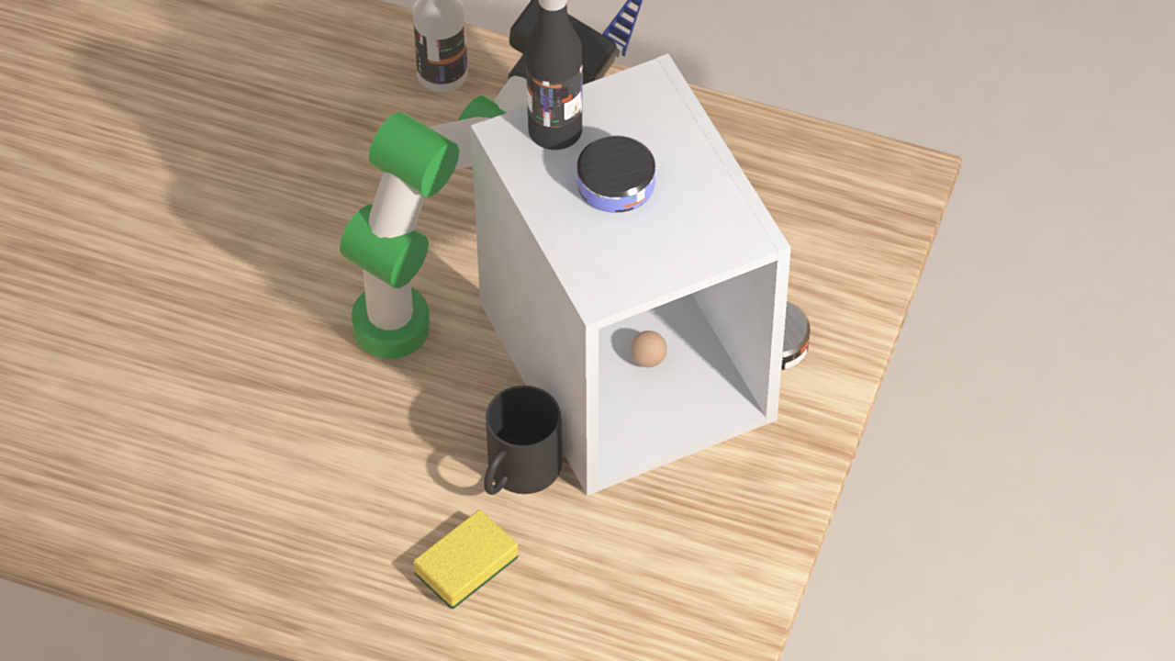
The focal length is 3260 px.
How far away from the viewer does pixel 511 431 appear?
12.252 ft

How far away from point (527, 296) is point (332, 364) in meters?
0.30

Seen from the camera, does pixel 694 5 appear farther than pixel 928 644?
Yes

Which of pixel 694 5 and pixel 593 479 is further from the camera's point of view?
pixel 694 5

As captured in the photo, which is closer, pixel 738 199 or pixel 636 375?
pixel 738 199

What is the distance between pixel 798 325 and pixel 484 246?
0.38 metres

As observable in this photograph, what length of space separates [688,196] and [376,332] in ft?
1.52

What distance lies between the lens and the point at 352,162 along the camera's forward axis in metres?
3.98

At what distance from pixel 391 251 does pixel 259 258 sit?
290 mm

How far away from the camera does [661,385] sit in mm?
3767

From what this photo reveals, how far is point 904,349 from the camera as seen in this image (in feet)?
15.64

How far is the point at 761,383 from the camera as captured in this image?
371.0 centimetres

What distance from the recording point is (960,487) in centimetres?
462.9

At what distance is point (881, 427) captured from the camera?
184.63 inches

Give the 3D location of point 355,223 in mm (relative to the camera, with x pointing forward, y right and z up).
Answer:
(3679, -261, 121)

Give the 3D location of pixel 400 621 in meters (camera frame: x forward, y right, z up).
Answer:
(3.603, -0.206, -0.322)

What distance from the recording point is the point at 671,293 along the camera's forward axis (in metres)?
3.45
